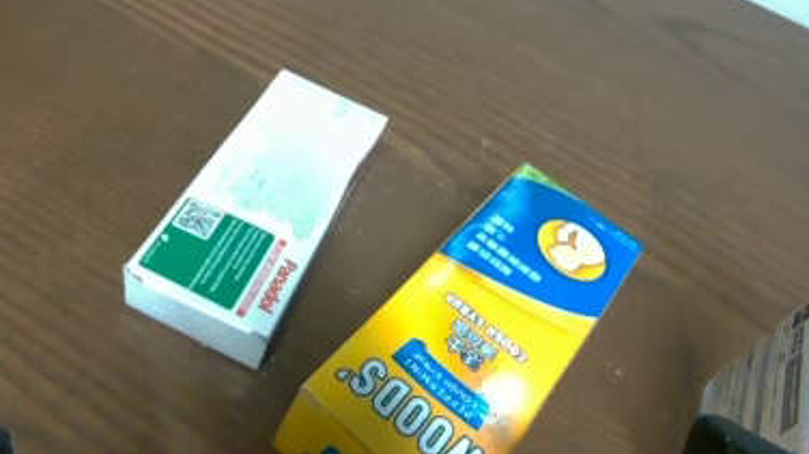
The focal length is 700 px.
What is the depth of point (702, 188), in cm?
36.7
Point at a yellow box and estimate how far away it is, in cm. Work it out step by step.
Position in the image: (416, 409)
Edges: (399, 291), (533, 416)
Span in the image = √((533 − 399)² + (416 − 291)²) = 183 px
Physical span ≈ 5.4 cm
Depth = focal length × physical span ÷ span in the image = 700 × 5.4 ÷ 183 = 20.7 cm
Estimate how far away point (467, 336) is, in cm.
21.7
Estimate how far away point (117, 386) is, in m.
0.222
